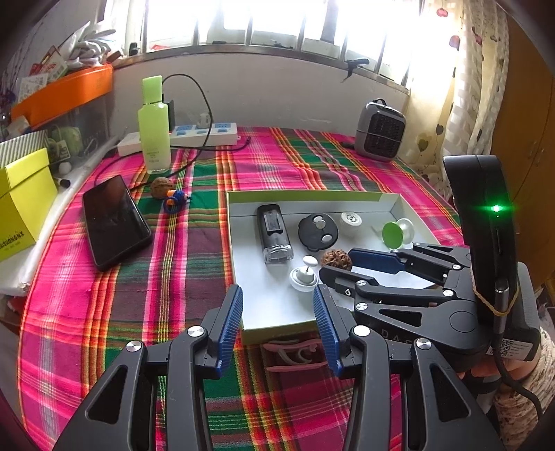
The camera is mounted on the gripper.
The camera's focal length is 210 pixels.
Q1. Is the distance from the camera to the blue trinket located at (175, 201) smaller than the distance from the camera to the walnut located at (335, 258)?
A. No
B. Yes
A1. A

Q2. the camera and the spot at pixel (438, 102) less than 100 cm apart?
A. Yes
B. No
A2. A

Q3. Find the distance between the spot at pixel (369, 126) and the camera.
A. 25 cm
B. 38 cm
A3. B

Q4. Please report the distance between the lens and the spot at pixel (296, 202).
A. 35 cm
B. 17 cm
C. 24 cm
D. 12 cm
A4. C

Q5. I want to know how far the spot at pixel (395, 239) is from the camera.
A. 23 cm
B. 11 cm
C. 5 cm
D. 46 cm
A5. A

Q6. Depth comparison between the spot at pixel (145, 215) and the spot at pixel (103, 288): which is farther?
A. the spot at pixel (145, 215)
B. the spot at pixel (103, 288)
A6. A

